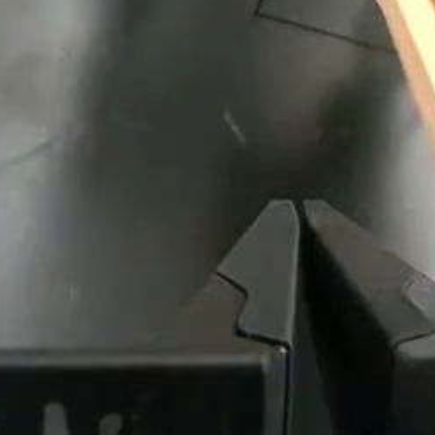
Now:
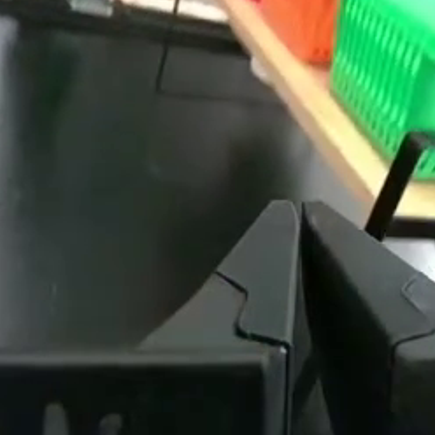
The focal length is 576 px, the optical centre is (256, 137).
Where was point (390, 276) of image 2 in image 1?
on the gripper
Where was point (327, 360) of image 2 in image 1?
on the gripper
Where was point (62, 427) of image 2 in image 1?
on the gripper
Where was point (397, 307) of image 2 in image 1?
on the gripper
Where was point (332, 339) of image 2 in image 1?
on the gripper
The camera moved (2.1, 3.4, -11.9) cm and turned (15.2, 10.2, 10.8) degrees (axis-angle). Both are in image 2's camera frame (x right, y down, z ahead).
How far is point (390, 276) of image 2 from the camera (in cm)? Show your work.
In image 1: it moves with the camera, so can't triangulate
Estimated depth ≈ 7.6 cm
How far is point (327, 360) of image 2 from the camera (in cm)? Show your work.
In image 1: it moves with the camera, so can't triangulate
Estimated depth ≈ 8.8 cm
